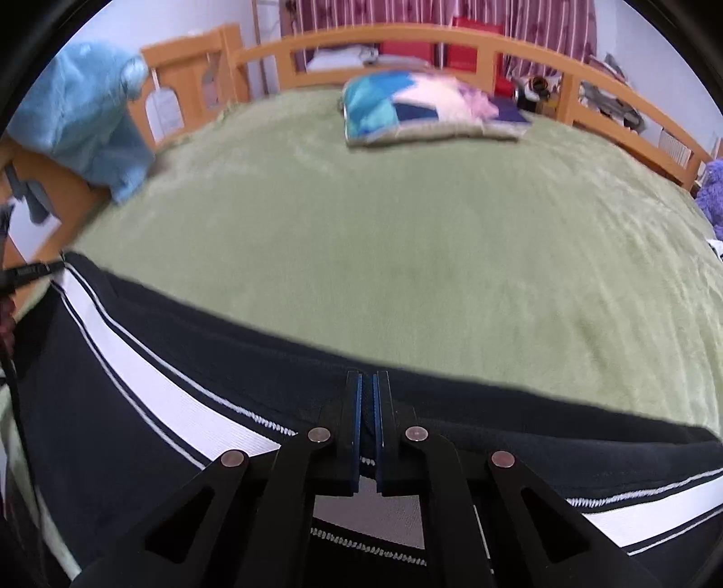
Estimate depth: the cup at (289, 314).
I'd need a view that shows the cup, and this one doesn't.
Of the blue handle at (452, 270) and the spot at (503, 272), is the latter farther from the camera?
There isn't a blue handle in this view.
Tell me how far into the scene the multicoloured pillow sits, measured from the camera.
Close to 35.7 cm.
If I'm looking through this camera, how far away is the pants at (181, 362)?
15.6 cm or so.
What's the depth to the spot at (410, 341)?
The depth is 17.8 cm.
